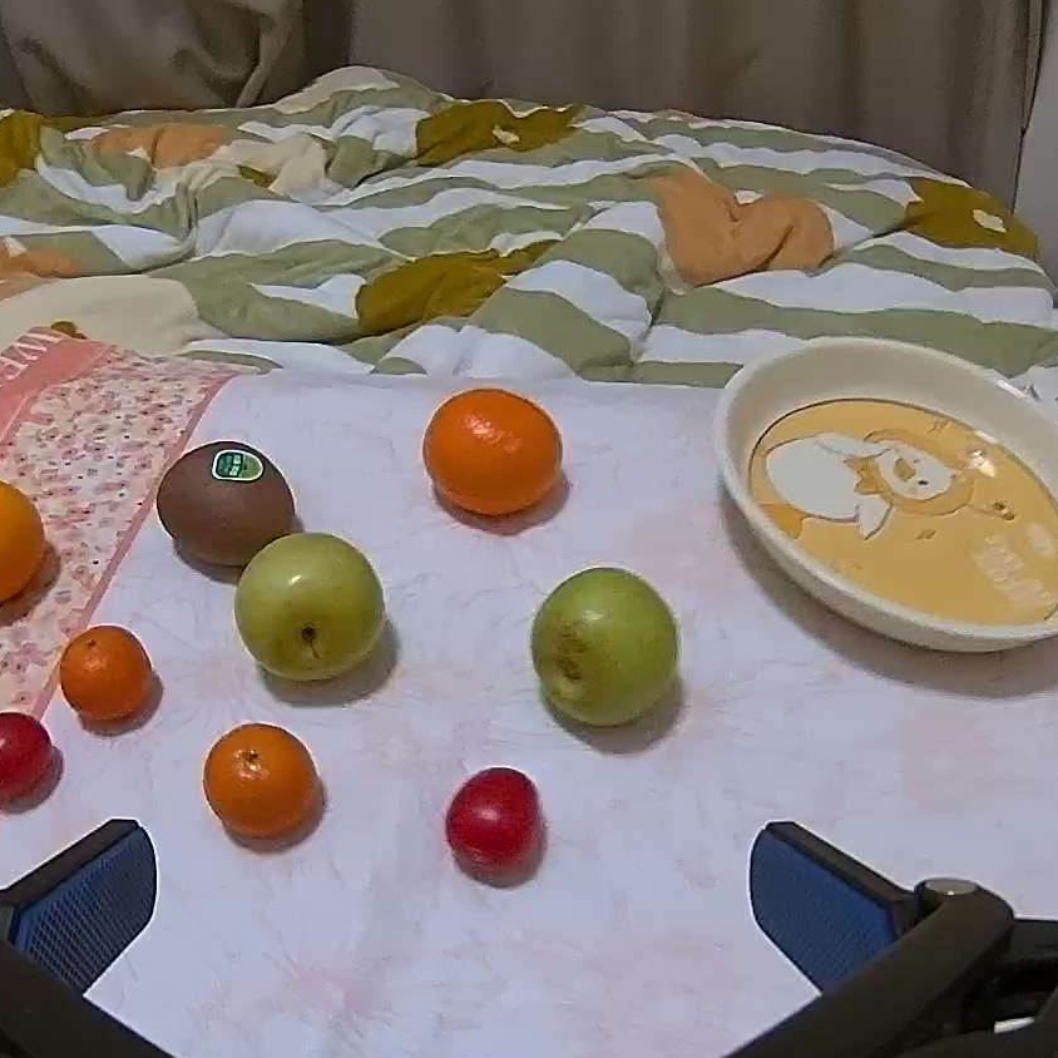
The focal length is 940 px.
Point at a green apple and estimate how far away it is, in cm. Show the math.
Pixel: (309, 606)
Edge pixels: (234, 619), (384, 597)
Size in the image = √((384 − 234)² + (619 − 597)²) = 152 px
True size ≈ 5.5 cm
Distance = focal length × true size / size in the image = 940 × 5.5 / 152 = 34.0 cm
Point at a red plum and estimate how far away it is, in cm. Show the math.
Pixel: (493, 822)
Edge pixels: (493, 767), (493, 876)
Size in the image = 876 − 767 = 109 px
True size ≈ 3.5 cm
Distance = focal length × true size / size in the image = 940 × 3.5 / 109 = 30.2 cm
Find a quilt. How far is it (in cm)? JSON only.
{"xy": [434, 214], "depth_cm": 99.4}
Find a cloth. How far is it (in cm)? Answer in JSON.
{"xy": [434, 992], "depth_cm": 26.7}
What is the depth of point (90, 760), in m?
0.331
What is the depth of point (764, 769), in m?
0.313
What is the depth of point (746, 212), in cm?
94.3
